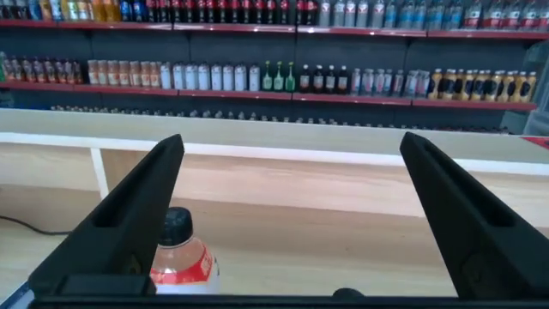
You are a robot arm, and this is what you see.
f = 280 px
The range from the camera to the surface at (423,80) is 1.75 metres.
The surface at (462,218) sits 0.08 metres from the camera.
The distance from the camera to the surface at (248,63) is 2.00 metres.
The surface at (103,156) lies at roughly 0.45 metres from the camera.
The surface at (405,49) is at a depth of 1.85 metres.
